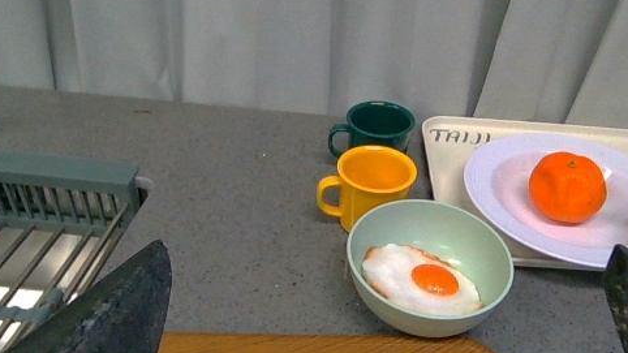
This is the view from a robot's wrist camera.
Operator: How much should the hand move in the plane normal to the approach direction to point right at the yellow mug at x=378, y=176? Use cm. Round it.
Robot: The sideways and vertical offset from the gripper's axis to the yellow mug at x=378, y=176 is 3 centimetres to the right and 21 centimetres down.
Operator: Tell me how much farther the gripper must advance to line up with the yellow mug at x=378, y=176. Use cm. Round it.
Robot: The approach depth from the fingertips to the yellow mug at x=378, y=176 is about 38 centimetres.
